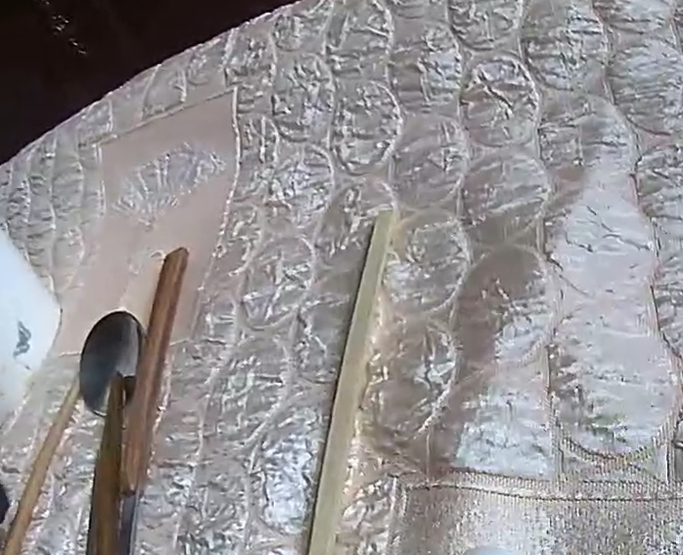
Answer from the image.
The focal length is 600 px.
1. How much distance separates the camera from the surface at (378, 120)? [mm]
244 mm
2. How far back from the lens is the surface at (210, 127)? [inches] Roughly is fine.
11 in
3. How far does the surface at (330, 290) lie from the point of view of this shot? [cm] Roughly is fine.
20 cm
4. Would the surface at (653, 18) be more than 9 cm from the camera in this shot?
yes
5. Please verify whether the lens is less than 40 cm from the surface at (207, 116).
yes
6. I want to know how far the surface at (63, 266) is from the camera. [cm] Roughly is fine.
33 cm
